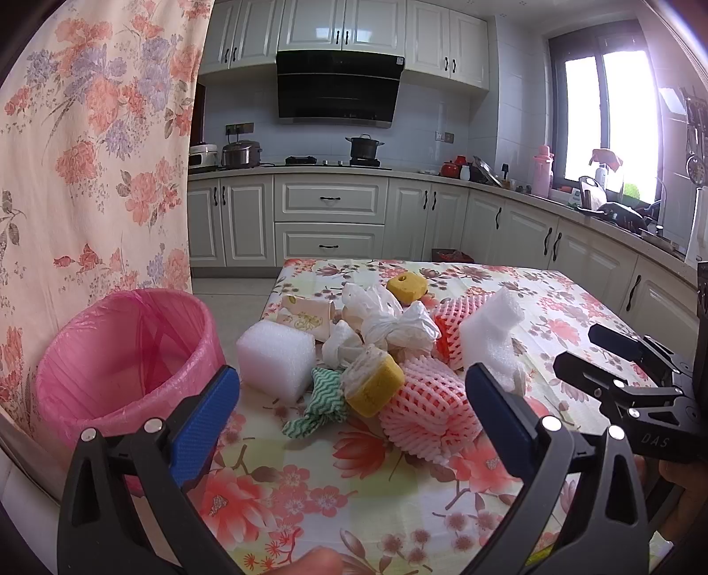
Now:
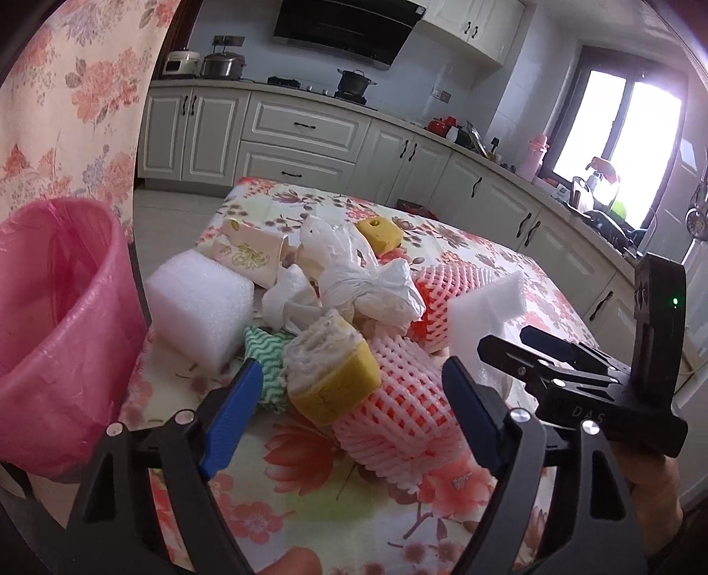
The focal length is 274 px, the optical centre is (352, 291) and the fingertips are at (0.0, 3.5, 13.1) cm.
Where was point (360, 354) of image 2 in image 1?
[387, 364]
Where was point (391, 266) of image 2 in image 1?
[410, 308]
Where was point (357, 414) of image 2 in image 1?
[394, 407]
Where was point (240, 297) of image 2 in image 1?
[305, 346]
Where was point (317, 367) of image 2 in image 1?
[361, 376]
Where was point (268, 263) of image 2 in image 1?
[322, 324]
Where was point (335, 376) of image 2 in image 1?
[372, 379]
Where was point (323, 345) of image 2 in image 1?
[364, 365]
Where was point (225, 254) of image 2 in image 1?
[288, 322]
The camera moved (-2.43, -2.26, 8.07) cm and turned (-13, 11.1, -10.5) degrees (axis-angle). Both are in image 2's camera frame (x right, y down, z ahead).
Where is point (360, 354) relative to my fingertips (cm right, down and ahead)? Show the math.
Match in image 1: (387, 364)
Lens distortion: small
Without the rotation = (387, 364) rotated by (13, -11.1, 10.5) degrees = (326, 300)
Shift in y = 300 − 354 = -54 px
Pixels from centre = 300 − 291 = 9 px
Depth = (focal length × move down − pixels from centre × move ahead) / shift = (274 × (-2.26) − 9 × 8.07) / (-54) = (-619.24 − 72.63) / (-54) = -691.87 / (-54) = 12.8 cm
Right of the camera = (x − centre x) × depth / focal length = (360 − 352) × 12.8 / 274 = 0.4 cm
Down from the camera = (y − centre y) × depth / focal length = (354 − 291) × 12.8 / 274 = 2.9 cm
Offset = (right, down, depth) − fingertips = (0.4, 2.9, 12.8) − (0.0, 3.5, 13.1) = (0.4, -0.6, -0.3) cm
Between the fingers? yes
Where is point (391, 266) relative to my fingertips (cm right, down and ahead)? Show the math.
Match in image 1: (410, 308)
Lens distortion: small
Without the rotation = (410, 308) rotated by (13, -11.1, 10.5) degrees = (358, 251)
Shift in x = 358 − 391 = -33 px
Pixels from centre = 358 − 352 = 6 px
Depth = (focal length × move right − pixels from centre × move ahead) / shift = (274 × (-2.43) − 6 × 8.07) / (-33) = (-665.82 − 48.42) / (-33) = -714.24 / (-33) = 21.6 cm
Right of the camera = (x − centre x) × depth / focal length = (391 − 352) × 21.6 / 274 = 3.1 cm
Down from the camera = (y − centre y) × depth / focal length = (266 − 291) × 21.6 / 274 = -2.0 cm
Offset = (right, down, depth) − fingertips = (3.1, -2.0, 21.6) − (0.0, 3.5, 13.1) = (3.1, -5.5, 8.5) cm
Between the fingers? no
